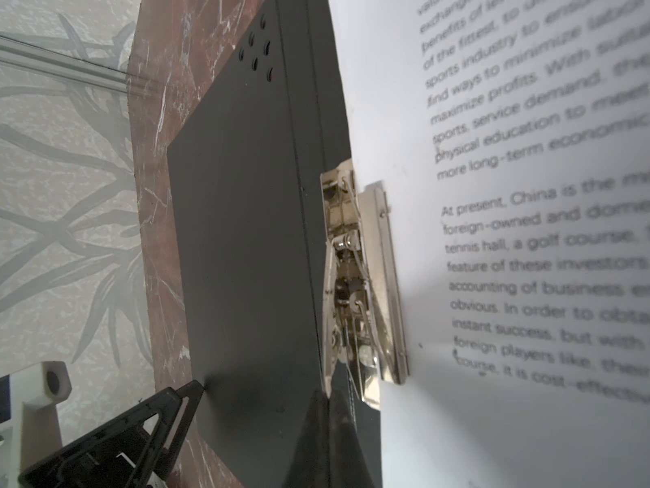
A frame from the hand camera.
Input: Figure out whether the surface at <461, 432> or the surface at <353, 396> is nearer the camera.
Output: surface at <461, 432>
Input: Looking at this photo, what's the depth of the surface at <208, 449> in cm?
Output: 28.7
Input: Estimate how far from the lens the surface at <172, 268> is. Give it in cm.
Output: 35.3
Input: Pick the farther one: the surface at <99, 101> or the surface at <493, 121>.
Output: surface at <99, 101>
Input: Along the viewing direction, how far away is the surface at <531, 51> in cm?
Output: 7.0
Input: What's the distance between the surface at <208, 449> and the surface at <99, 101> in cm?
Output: 64.6
